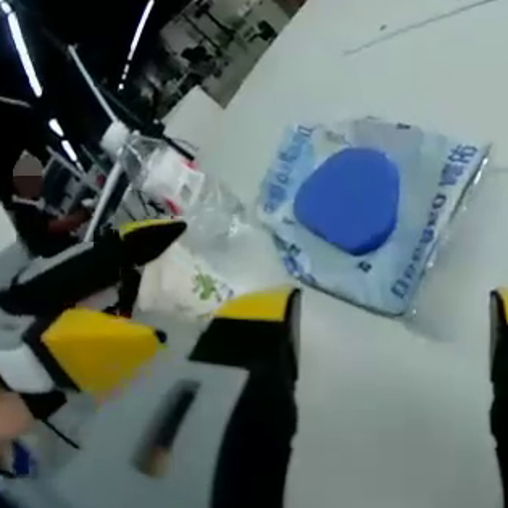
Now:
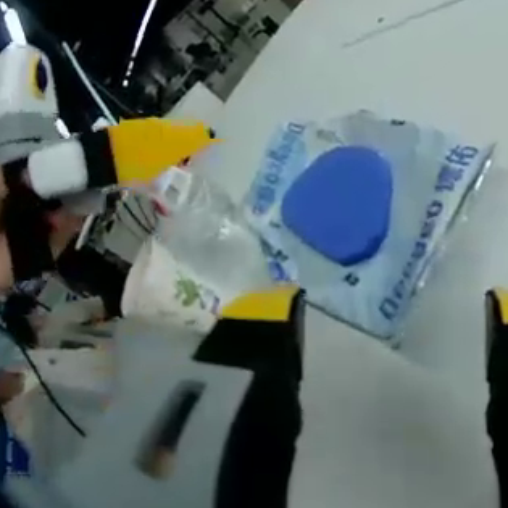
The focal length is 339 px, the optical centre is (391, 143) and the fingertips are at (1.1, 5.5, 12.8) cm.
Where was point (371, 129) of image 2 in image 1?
[378, 133]
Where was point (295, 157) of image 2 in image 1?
[305, 158]
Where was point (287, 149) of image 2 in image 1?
[297, 150]
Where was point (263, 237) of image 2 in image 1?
[276, 233]
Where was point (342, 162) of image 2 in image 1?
[351, 162]
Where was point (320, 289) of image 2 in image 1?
[332, 277]
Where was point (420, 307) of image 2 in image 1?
[429, 286]
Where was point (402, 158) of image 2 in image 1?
[408, 158]
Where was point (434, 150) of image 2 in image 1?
[438, 151]
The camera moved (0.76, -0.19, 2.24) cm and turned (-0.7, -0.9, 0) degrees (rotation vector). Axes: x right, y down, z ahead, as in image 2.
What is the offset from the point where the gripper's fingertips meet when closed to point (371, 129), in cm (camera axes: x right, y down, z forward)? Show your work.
In image 1: (378, 133)
Lens distortion: small
Corrected for the turn = (378, 133) rotated by (0.7, 0.9, 0) degrees = (383, 129)
Shift in x = 383 − 371 = 12 px
Pixels from centre = 383 − 391 = -8 px
Depth = (focal length × move right − pixels from centre × move ahead) ÷ shift = (339 × 0.76 − (-8) × 2.24) ÷ 12 = (257.64 − (-17.92)) ÷ 12 = 275.56 ÷ 12 = 23.0 cm
Right of the camera = (x − centre x) × depth ÷ focal length = (371 − 391) × 23.0 ÷ 339 = -1.4 cm
Down from the camera = (y − centre y) × depth ÷ focal length = (129 − 143) × 23.0 ÷ 339 = -0.9 cm
From the fingertips = (right, down, depth) − fingertips = (-1.4, -0.9, 23.0) − (1.1, 5.5, 12.8) = (-2.5, -6.4, 10.2) cm
Between the fingers? no
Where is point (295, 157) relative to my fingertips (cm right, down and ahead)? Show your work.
In image 1: (305, 158)
Lens distortion: small
Corrected for the turn = (305, 158) rotated by (0.7, 0.9, 0) degrees = (311, 154)
Shift in x = 311 − 295 = 16 px
Pixels from centre = 311 − 391 = -80 px
Depth = (focal length × move right − pixels from centre × move ahead) ÷ shift = (339 × 0.76 − (-80) × 2.24) ÷ 16 = (257.64 − (-179.2)) ÷ 16 = 436.84 ÷ 16 = 27.3 cm
Right of the camera ≈ -7.9 cm
Down from the camera ≈ 1.1 cm
From the fingertips = (right, down, depth) − fingertips = (-7.9, 1.1, 27.3) − (1.1, 5.5, 12.8) = (-9.0, -4.4, 14.5) cm
Between the fingers? no
